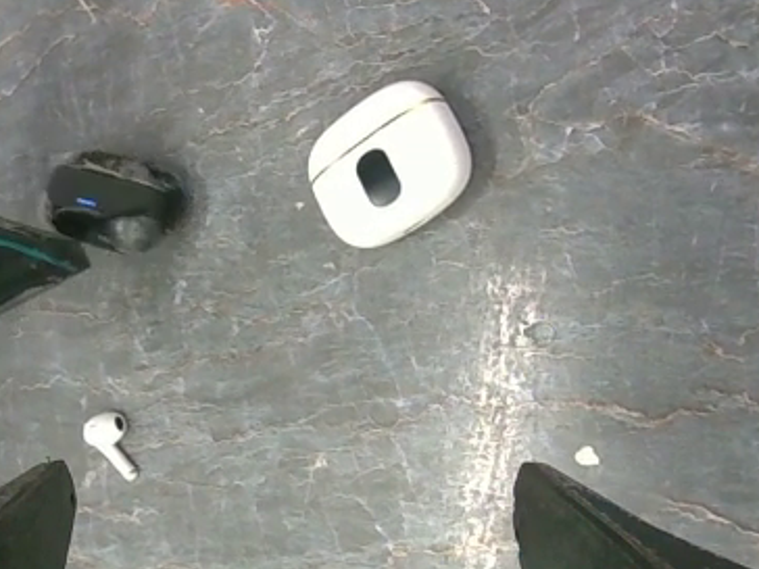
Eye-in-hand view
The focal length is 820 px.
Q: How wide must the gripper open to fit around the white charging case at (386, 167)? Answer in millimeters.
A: 52 millimeters
